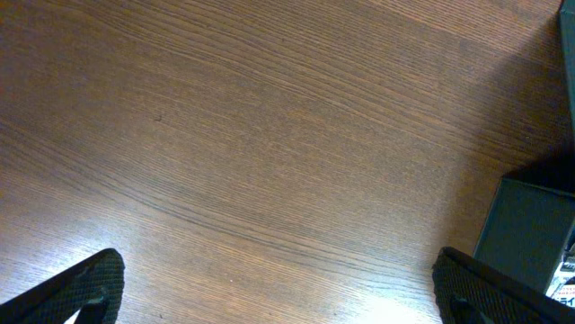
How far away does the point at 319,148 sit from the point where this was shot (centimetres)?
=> 30.1cm
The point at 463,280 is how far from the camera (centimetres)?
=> 7.7cm
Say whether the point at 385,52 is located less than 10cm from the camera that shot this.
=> no
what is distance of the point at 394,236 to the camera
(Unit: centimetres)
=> 31.3cm
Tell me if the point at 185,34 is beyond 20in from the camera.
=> no
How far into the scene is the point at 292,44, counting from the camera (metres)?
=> 0.287m
